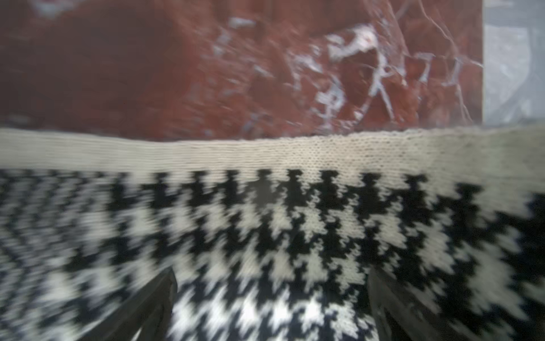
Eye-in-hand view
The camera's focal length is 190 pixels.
How far ahead of the fingertips is the scarf at pixel column 295, row 236, measured along the gripper's pointing direction? Answer: 1.1in
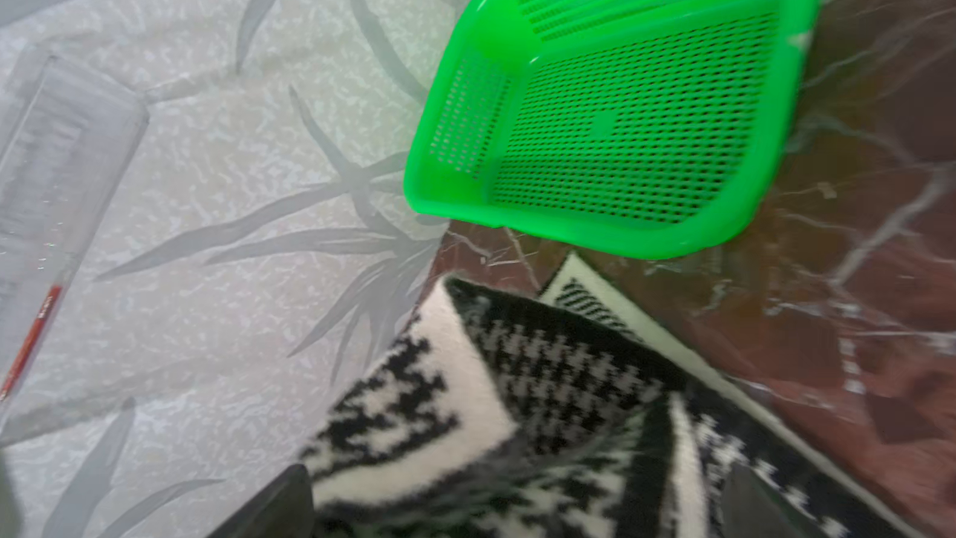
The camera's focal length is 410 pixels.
How far ahead of the fingertips is the green basket at pixel column 626, row 123, measured along the gripper's pointing direction? Answer: 12.9in
